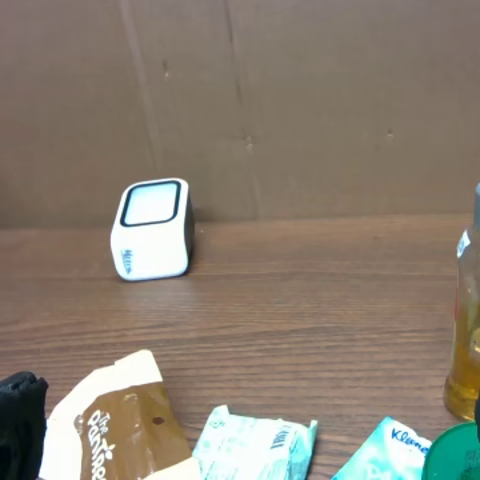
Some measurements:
In the plane perpendicular to the gripper's axis, the tool must move to align with the teal packet at (388, 459) by 7 centimetres right and 15 centimetres down.
In the plane perpendicular to the gripper's axis, the tool must move to align with the green packet at (250, 447) by 1 centimetre left and 16 centimetres down.
Measured along the approach axis, the fingertips are short of the green packet at (250, 447) by 12 centimetres.
